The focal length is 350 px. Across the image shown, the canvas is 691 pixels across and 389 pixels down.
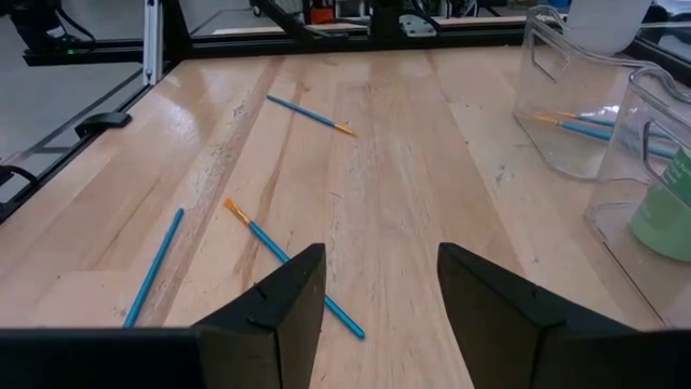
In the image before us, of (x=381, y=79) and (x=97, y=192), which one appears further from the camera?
(x=381, y=79)

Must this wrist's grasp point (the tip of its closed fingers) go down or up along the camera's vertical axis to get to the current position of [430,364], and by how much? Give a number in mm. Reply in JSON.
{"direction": "down", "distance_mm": 74}

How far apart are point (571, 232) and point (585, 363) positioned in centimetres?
25.0

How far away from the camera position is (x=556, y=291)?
0.730ft

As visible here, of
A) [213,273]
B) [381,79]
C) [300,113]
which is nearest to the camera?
[213,273]

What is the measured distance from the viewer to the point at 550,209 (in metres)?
0.281

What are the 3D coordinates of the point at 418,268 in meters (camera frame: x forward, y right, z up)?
(0.242, 0.049, -0.050)

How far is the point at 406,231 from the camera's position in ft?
0.887

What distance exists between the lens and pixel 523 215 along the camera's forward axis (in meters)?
0.276

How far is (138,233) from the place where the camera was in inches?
11.14

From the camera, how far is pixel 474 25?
63.2cm

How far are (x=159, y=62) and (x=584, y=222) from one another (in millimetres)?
607

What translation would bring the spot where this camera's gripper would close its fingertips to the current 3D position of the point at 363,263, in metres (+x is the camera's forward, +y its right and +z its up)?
(0.139, 0.000, -0.028)

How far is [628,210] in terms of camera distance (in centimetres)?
26.1

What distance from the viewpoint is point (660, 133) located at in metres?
0.195

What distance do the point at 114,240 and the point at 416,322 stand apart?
0.794 feet

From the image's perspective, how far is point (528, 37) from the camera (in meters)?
0.343

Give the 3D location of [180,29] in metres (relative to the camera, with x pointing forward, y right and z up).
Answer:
(0.587, -0.284, 0.284)

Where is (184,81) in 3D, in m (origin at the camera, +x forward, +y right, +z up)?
(0.537, -0.254, 0.179)

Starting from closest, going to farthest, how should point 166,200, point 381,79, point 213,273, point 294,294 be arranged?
point 294,294 → point 213,273 → point 166,200 → point 381,79

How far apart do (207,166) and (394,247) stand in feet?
0.696

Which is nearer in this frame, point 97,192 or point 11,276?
point 11,276

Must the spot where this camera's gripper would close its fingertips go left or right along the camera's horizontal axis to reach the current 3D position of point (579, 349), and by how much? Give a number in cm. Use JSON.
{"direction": "right", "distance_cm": 2.3}

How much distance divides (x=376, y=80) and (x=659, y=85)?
343mm

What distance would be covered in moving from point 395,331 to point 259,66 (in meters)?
0.498

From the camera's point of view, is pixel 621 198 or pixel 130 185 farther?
pixel 130 185

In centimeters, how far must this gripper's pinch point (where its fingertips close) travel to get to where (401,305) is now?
12.4
